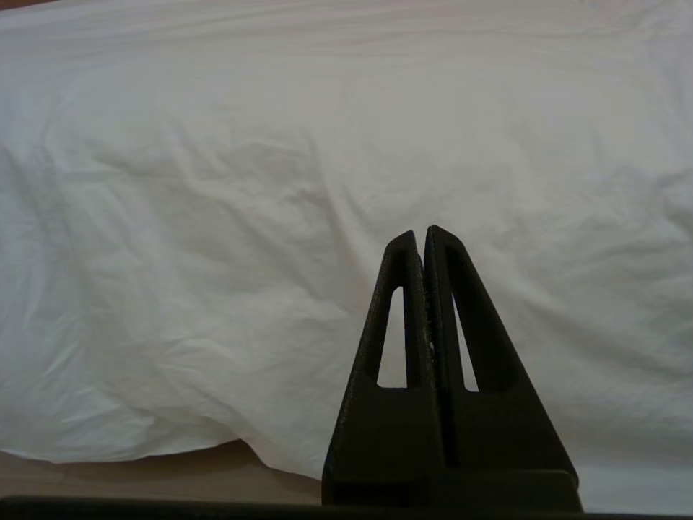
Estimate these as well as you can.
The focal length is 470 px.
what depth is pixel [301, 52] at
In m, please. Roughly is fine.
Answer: approx. 0.52 meters
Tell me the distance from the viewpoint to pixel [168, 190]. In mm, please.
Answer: approx. 462 millimeters
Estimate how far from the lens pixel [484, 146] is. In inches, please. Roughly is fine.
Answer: approx. 16 inches
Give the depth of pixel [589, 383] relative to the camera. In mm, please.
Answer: approx. 423 millimeters
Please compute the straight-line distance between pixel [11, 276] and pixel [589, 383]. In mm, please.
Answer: approx. 594 millimeters
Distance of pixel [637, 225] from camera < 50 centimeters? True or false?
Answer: true
